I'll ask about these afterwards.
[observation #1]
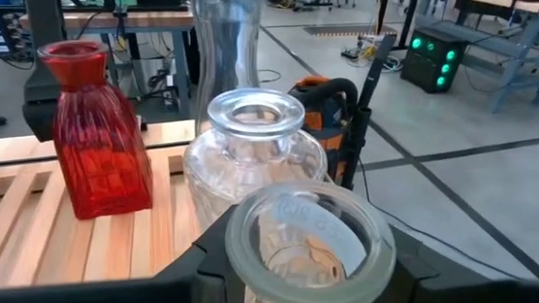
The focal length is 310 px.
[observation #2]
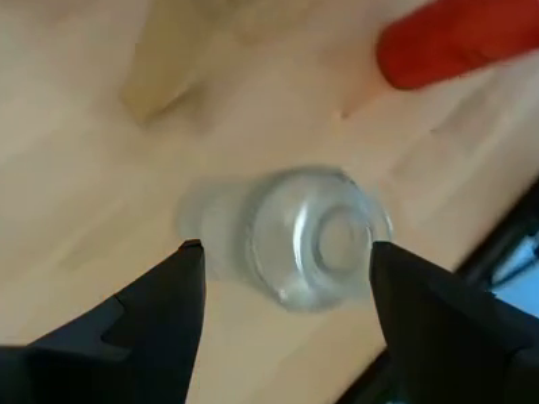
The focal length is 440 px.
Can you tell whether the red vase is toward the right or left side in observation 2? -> Right
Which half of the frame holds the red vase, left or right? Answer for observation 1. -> Left
